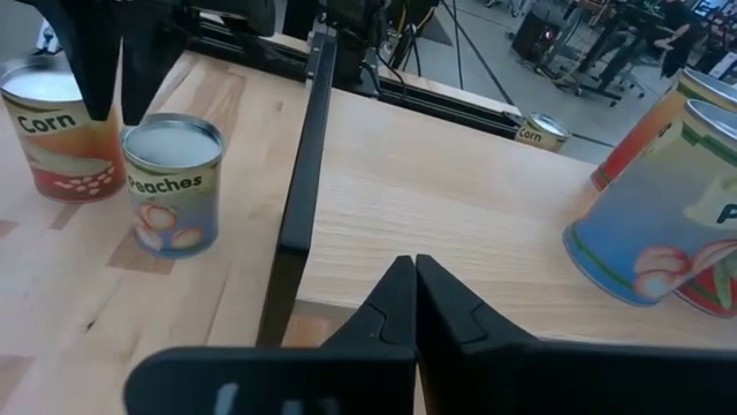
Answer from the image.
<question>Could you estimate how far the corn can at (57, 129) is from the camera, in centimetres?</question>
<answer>Close to 26.7 centimetres.</answer>
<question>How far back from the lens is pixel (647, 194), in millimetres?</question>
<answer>It's 195 millimetres away.</answer>
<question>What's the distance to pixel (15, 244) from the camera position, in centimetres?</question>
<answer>It's about 27.3 centimetres away.</answer>
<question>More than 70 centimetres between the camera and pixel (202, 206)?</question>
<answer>no</answer>
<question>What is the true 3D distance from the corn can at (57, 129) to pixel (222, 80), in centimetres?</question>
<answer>Roughly 29.5 centimetres in a straight line.</answer>
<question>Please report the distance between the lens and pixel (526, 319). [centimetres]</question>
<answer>Looks like 18.0 centimetres.</answer>
